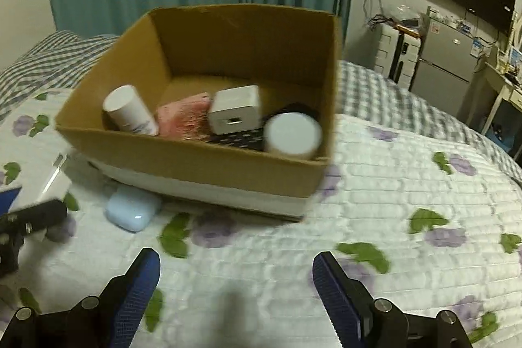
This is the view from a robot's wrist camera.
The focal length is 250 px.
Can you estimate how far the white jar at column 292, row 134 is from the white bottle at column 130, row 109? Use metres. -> approximately 0.160 metres
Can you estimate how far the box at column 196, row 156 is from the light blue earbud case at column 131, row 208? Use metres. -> approximately 0.108 metres
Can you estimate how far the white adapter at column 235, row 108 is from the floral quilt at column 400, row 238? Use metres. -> approximately 0.195 metres
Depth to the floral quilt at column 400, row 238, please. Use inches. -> approximately 7.2 inches
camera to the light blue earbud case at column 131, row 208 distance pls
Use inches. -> approximately 8.6 inches
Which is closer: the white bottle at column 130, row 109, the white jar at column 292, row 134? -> the white jar
